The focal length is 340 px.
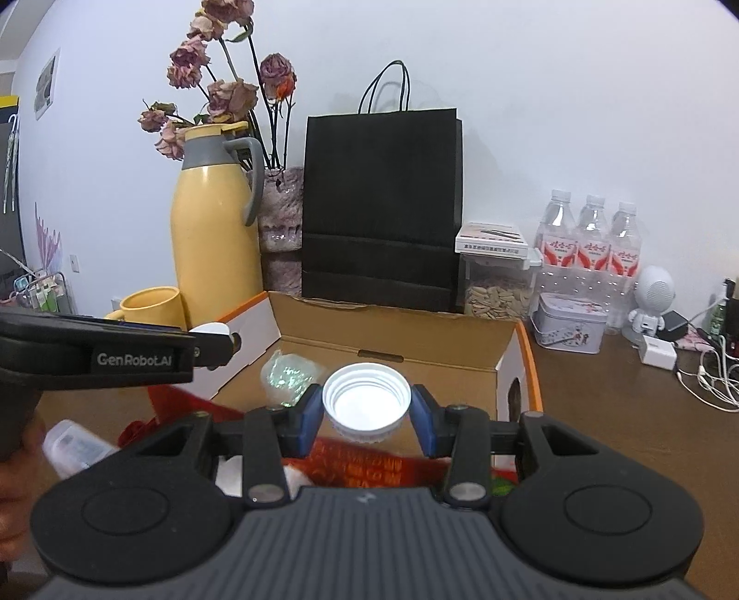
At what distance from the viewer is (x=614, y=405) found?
319 millimetres

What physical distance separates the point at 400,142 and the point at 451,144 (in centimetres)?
7.7

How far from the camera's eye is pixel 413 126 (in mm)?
445

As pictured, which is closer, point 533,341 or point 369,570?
point 369,570

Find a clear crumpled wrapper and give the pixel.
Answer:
[289, 372]

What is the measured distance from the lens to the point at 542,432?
7.6cm

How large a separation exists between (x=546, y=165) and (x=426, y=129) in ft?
0.732

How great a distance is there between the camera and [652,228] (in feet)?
1.455

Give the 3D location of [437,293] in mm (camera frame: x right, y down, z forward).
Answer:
(103, -22, 511)

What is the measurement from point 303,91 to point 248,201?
304mm

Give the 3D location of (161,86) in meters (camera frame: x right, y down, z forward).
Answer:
(-0.582, -0.624, 0.687)

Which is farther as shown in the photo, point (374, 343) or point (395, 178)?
point (395, 178)

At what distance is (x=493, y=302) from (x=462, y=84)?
378mm

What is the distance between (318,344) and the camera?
46.1 cm

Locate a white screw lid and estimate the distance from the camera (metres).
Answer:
[366, 400], 0.134 metres

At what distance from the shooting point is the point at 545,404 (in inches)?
13.32

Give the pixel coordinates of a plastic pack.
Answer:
(74, 446)

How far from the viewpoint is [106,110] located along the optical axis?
792 millimetres

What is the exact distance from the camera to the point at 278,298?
1.494 ft

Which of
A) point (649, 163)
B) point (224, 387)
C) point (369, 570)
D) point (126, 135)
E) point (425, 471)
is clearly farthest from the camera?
point (126, 135)
